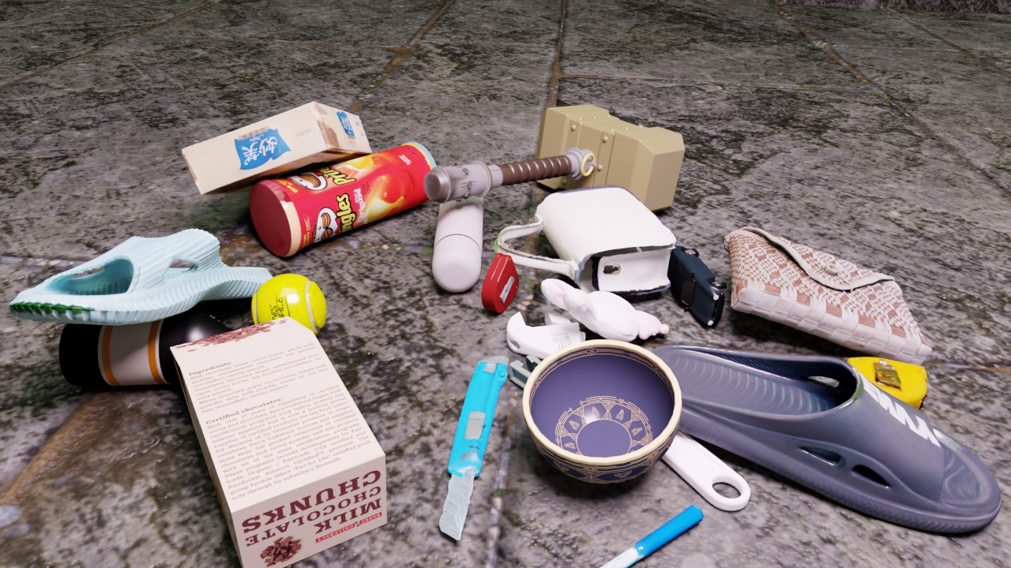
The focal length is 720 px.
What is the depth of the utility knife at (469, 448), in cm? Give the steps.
Edges: (494, 356), (445, 533)
Real span across the view: about 14.3 cm
Span in pixels = sqrt((494 - 445)^2 + (533 - 356)^2) = 184 px
Distance = focal length * real span / span in pixels = 720 * 14.3 / 184 = 56.0 cm
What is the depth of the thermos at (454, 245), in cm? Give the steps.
Edges: (463, 199), (457, 292)
Real span across the view: about 10.7 cm
Span in pixels = sqrt((463 - 457)^2 + (292 - 199)^2) = 93 px
Distance = focal length * real span / span in pixels = 720 * 10.7 / 93 = 82.8 cm
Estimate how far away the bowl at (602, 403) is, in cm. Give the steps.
Edges: (522, 411), (681, 411)
Real span across the view: about 11.7 cm
Span in pixels = 681 - 522 = 159 px
Distance = focal length * real span / span in pixels = 720 * 11.7 / 159 = 53.0 cm
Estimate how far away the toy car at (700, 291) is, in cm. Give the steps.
Edges: (670, 255), (721, 316)
Real span across the view: about 8.1 cm
Span in pixels = sqrt((721 - 670)^2 + (316 - 255)^2) = 80 px
Distance = focal length * real span / span in pixels = 720 * 8.1 / 80 = 72.9 cm
